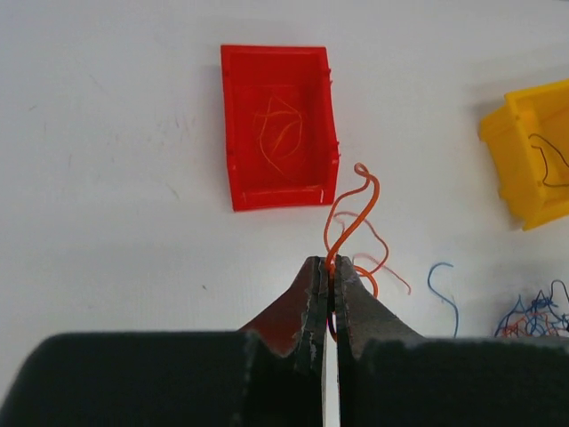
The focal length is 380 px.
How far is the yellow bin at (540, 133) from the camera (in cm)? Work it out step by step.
True size ~ 18.2 cm
Opposite edges: (523, 89), (567, 213)
Apparent size = sqrt((567 - 523)**2 + (213 - 89)**2) = 132 px
Depth = focal length * true size / apparent size = 380 * 18.2 / 132 = 52.4 cm
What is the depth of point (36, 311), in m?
0.430
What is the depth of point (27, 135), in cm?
44.5
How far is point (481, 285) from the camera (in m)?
0.526
